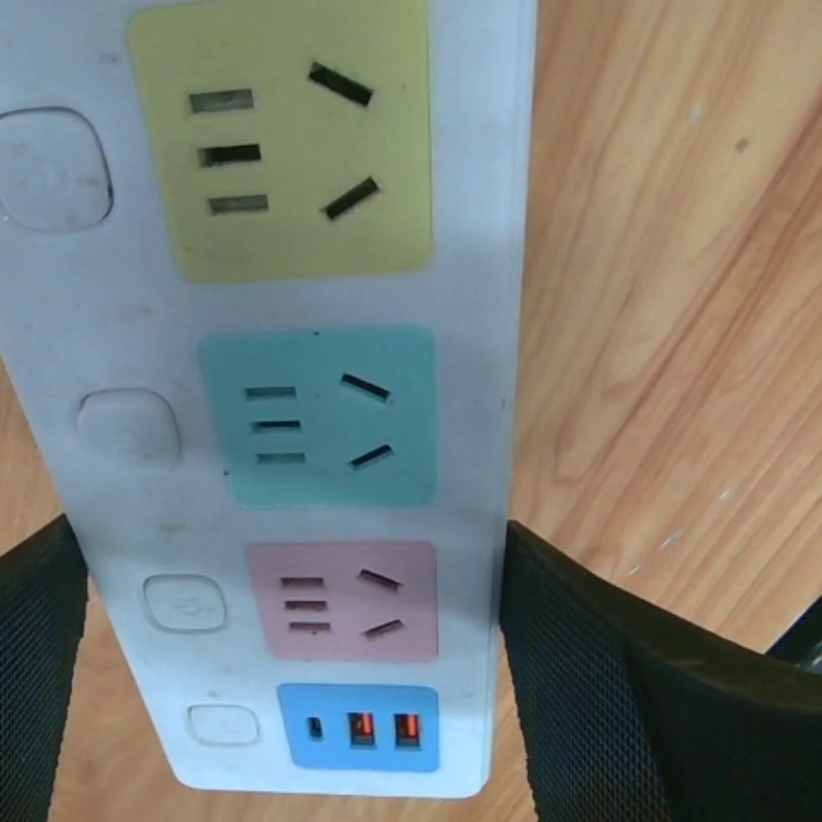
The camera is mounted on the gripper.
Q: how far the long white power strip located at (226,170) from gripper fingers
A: 3.3 inches
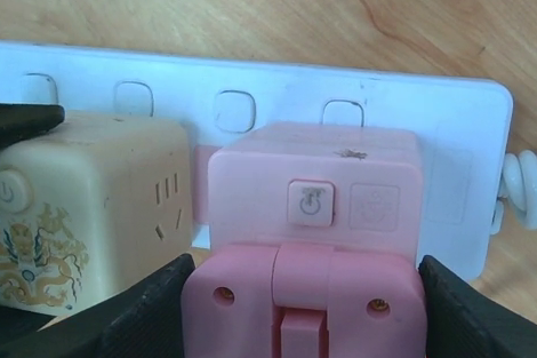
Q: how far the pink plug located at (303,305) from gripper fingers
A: 1.1 inches
